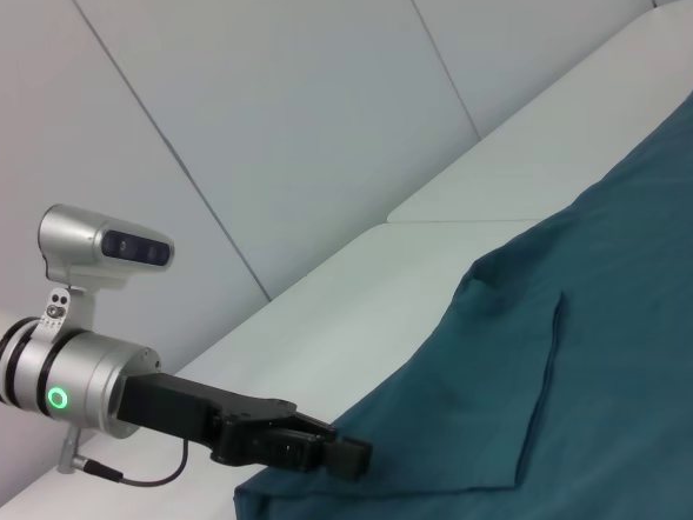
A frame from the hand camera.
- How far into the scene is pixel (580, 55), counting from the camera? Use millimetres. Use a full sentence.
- The estimated depth of pixel (580, 55) from the camera is 1103 millimetres.
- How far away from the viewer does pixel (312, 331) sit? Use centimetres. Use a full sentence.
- The z-distance from the camera to pixel (312, 331) is 73.7 centimetres.
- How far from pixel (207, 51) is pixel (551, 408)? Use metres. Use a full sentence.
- A straight line from pixel (551, 408) to pixel (207, 51) would be 0.622 metres long.
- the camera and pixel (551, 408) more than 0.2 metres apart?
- yes
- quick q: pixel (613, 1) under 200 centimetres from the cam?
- yes
